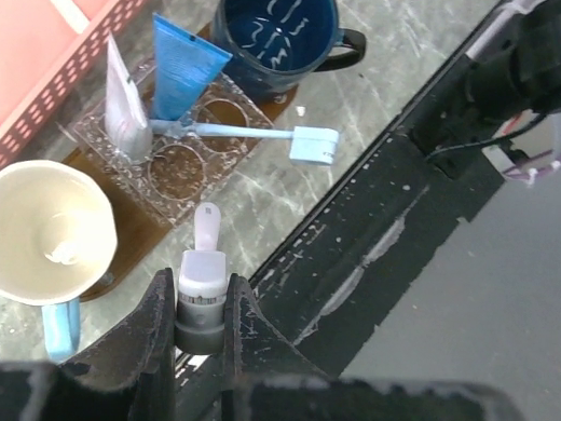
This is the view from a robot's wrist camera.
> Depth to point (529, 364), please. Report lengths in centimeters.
51
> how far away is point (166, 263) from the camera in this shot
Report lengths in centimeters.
40
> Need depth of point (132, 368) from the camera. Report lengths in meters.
0.07
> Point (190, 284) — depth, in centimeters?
12
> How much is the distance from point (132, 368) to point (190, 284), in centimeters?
5
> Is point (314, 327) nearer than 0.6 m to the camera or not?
Yes
